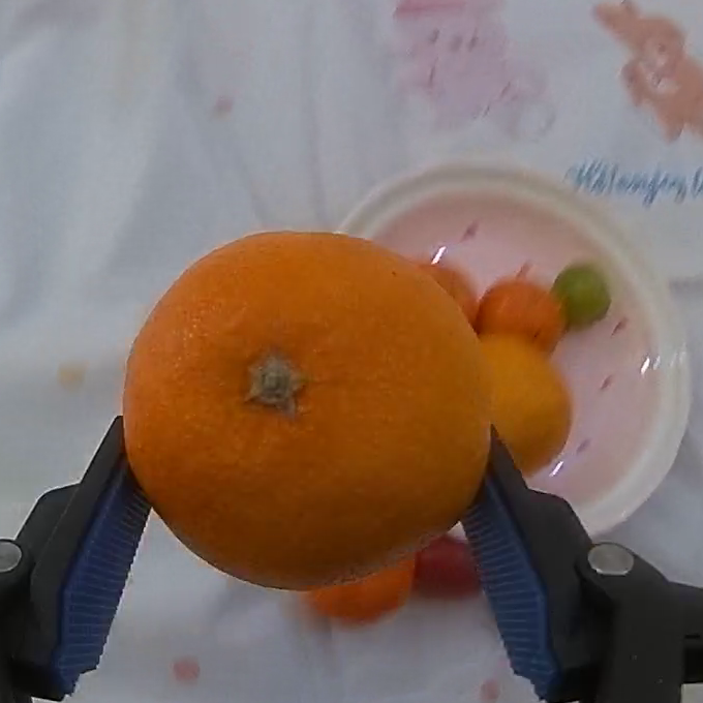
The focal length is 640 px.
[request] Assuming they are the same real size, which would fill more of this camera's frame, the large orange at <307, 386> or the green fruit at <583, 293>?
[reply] the large orange
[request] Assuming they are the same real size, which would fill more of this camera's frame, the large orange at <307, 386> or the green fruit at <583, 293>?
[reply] the large orange
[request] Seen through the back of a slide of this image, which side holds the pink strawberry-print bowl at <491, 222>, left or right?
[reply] left
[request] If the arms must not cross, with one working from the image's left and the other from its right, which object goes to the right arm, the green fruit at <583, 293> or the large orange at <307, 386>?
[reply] the green fruit
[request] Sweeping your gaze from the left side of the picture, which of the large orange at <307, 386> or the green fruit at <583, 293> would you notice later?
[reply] the green fruit
